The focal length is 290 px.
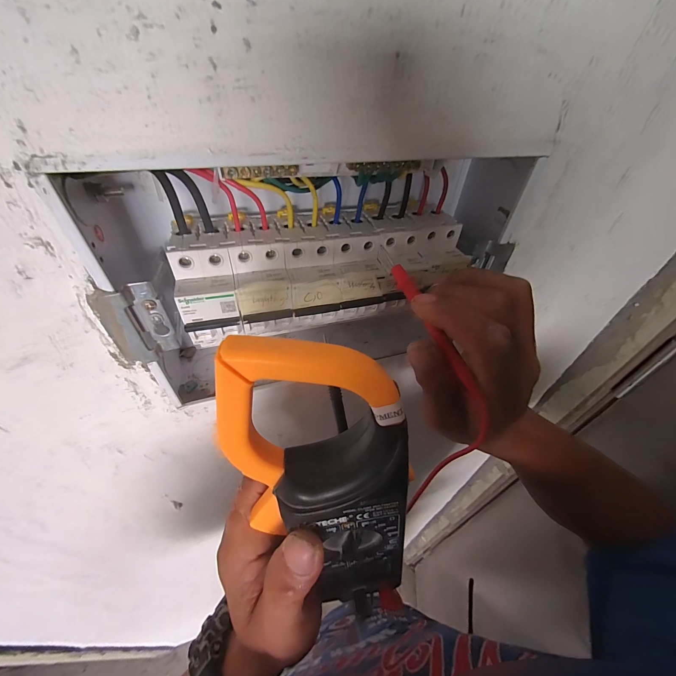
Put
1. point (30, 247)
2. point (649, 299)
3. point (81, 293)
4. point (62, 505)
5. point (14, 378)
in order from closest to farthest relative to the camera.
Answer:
point (30, 247), point (81, 293), point (14, 378), point (62, 505), point (649, 299)

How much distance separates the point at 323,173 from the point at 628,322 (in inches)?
17.14

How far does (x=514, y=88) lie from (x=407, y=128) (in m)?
0.065

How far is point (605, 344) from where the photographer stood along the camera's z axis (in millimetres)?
405

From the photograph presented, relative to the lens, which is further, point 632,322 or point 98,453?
point 632,322

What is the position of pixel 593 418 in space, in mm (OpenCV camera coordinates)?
(394, 123, 452)

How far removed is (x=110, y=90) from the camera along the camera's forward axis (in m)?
0.114

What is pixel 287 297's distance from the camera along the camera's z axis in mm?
202

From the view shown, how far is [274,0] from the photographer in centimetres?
11.3

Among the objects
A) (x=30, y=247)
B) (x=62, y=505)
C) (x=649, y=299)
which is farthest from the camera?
(x=649, y=299)

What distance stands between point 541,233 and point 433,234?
9.6cm

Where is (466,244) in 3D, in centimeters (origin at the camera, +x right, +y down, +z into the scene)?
(10.9, -8.0, 24.8)

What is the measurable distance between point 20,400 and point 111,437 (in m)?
0.069

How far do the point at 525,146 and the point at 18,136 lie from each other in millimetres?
255

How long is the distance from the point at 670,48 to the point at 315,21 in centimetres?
21.8

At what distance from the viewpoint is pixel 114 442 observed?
0.824 ft

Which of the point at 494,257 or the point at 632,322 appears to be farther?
the point at 632,322

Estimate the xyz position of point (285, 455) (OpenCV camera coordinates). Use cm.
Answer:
(-2.7, 6.0, 14.9)

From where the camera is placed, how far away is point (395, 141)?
6.20 inches

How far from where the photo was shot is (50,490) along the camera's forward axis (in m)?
0.263

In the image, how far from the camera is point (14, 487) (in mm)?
247

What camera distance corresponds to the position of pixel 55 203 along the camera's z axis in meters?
0.131

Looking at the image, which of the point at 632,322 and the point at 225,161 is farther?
the point at 632,322
